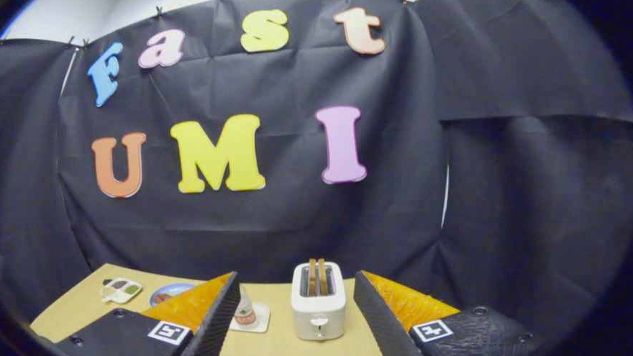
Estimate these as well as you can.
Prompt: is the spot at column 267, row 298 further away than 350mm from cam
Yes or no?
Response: yes

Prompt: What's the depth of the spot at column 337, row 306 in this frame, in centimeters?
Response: 40.5cm

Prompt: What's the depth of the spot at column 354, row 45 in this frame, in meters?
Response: 0.726m

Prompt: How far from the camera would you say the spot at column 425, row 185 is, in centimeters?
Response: 78.3cm

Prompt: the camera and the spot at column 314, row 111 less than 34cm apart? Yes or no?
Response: no

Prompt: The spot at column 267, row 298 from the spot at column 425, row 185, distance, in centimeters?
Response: 69.9cm

